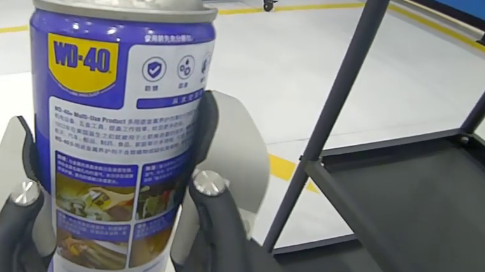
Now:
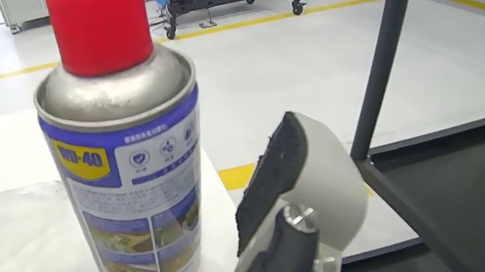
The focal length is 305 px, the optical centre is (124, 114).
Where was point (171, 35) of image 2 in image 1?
hidden
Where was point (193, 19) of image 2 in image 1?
hidden
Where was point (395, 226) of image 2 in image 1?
[331, 221]
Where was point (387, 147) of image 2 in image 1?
[339, 150]
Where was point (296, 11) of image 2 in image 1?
[266, 7]
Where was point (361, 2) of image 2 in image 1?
[328, 7]
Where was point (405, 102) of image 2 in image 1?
[356, 108]
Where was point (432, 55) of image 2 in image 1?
[385, 67]
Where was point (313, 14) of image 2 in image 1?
[282, 12]
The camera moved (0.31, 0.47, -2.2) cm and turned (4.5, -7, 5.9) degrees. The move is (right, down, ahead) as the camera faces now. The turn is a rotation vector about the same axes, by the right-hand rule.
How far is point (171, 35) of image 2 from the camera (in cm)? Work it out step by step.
In image 1: hidden, so can't triangulate
Depth ≈ 229.1 cm
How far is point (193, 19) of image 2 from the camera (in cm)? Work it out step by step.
In image 1: hidden, so can't triangulate
Depth ≈ 260.3 cm
